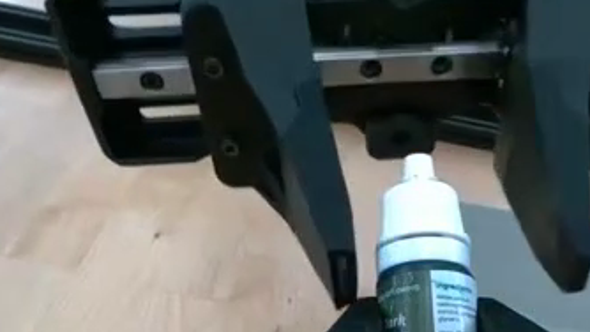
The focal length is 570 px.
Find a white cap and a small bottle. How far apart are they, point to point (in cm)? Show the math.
White cap: pixel (417, 221), depth ≈ 10.6 cm
Small bottle: pixel (430, 327), depth ≈ 9.6 cm
Offset in the image plane ≈ 1.8 cm
Depth offset = 10.6 - 9.6 = 1.0 cm
Total distance = √(offset in the image plane² + depth offset²) = √(1.8² + 1.0²) = 2.1 cm
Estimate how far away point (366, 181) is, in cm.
47.0
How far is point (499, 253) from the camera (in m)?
0.343
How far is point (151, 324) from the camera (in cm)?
32.5
